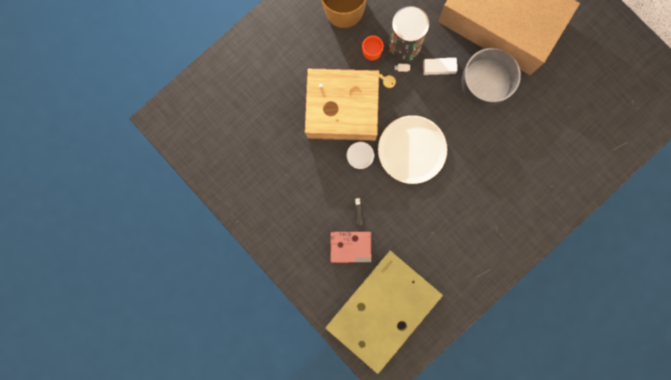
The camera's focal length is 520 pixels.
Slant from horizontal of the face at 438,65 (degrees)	0 deg
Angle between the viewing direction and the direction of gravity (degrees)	5 deg
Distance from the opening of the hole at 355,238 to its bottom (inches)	0.4 inches
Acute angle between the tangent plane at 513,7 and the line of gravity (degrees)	90 deg
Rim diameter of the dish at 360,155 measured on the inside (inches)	2.0 inches
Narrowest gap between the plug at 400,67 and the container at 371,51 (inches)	1.4 inches
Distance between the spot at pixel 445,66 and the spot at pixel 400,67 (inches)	3.5 inches
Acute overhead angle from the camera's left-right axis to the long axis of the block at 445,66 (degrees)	2 deg
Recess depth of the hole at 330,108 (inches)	0.9 inches
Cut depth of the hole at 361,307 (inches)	0.4 inches
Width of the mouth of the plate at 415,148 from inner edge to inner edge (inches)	5.2 inches
